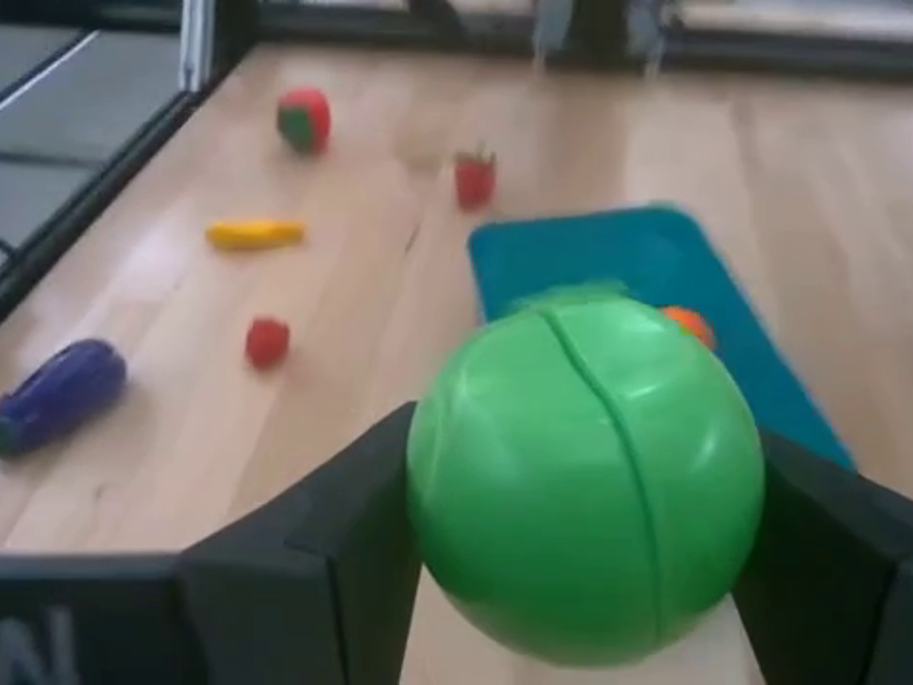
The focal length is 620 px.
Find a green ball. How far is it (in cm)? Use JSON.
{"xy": [586, 453], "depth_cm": 7.3}
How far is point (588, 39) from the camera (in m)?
0.608
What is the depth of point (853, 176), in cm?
50.3
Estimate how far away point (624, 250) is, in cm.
35.7
